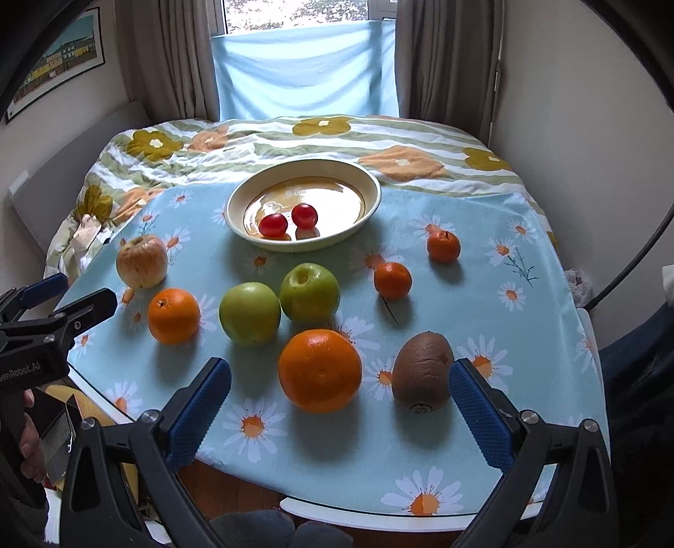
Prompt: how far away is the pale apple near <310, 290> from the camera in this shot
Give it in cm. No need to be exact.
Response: 20

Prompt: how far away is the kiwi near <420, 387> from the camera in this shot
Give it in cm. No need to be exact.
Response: 16

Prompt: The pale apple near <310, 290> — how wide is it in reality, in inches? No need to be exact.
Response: 2

